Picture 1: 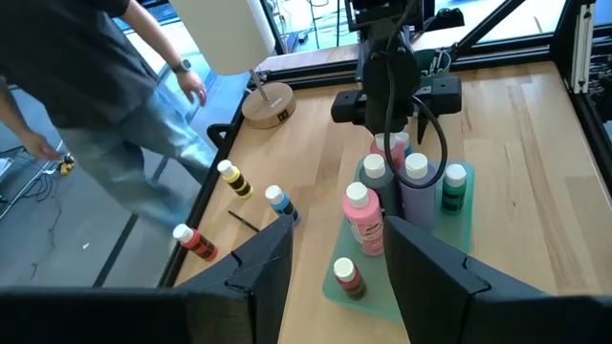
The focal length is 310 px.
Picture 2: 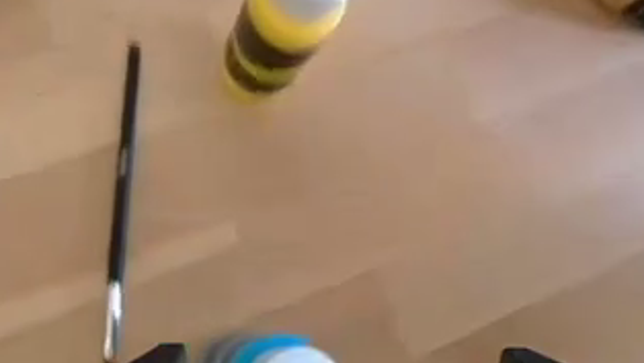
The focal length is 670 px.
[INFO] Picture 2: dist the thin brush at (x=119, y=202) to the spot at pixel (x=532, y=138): 209 millimetres.
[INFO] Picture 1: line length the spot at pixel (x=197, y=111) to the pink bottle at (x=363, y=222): 2383 millimetres.
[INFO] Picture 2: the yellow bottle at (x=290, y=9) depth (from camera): 229 millimetres.
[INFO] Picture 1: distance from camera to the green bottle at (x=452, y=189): 451 millimetres.
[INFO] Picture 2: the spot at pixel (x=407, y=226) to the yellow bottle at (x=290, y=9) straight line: 130 millimetres.
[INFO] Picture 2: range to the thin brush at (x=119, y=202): 277 millimetres.
